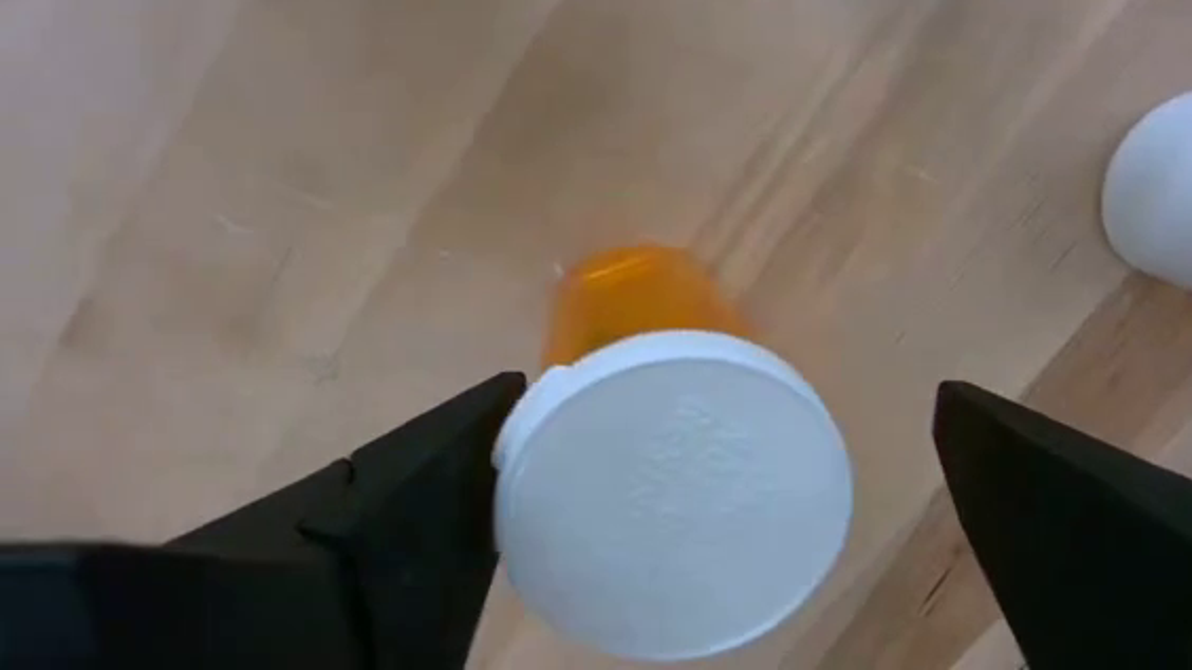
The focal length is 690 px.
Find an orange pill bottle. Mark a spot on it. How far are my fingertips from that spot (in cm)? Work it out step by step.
Where the fingertips would meet: at (745, 415), depth ~ 11.0 cm
Orange pill bottle: at (675, 480), depth ~ 8.1 cm
Forward = object depth - fingertip depth = 8.1 - 11.0 = -2.9 cm
Right of the fingertips ~ -1.1 cm
Down from the fingertips ~ 0.3 cm
Straight-line distance = sqrt(forward**2 + right**2 + down**2) = sqrt((-2.9)**2 + (-1.1)**2 + 0.3**2) = 3.1 cm
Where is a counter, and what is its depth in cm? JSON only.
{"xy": [252, 142], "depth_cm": 12.6}
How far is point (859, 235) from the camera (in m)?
0.146
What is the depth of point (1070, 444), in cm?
8.1
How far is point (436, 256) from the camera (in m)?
0.136
